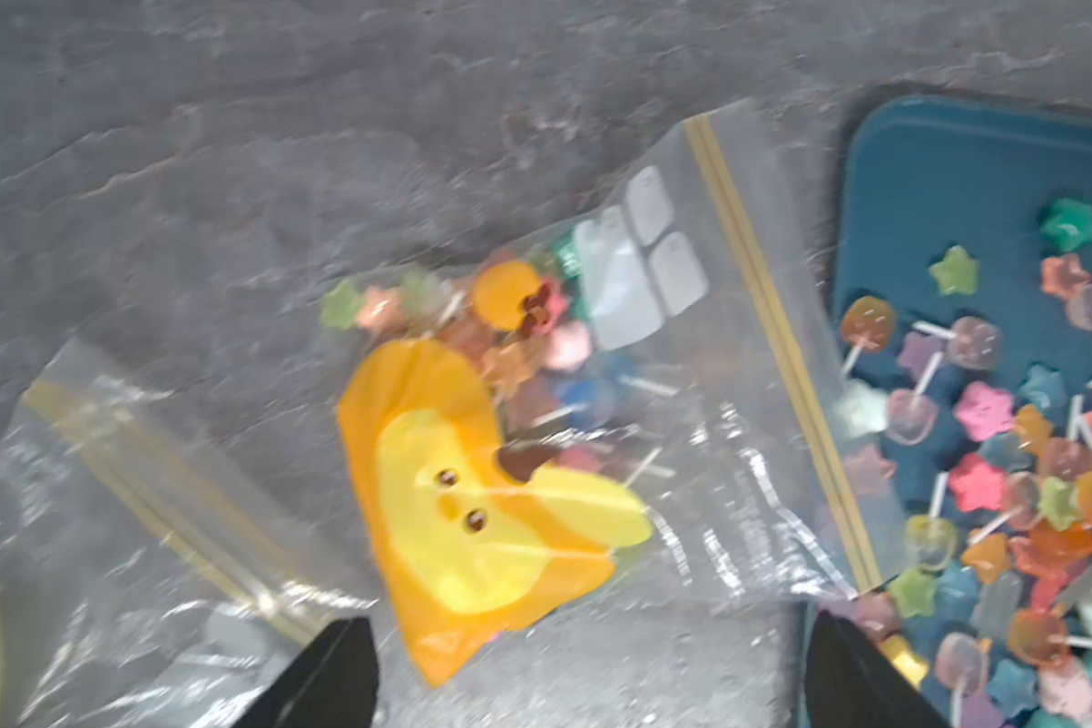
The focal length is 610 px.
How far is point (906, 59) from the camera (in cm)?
30.7
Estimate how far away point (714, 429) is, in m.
0.23
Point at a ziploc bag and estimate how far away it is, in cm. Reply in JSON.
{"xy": [602, 423], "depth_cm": 23.8}
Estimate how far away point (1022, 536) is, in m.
0.28
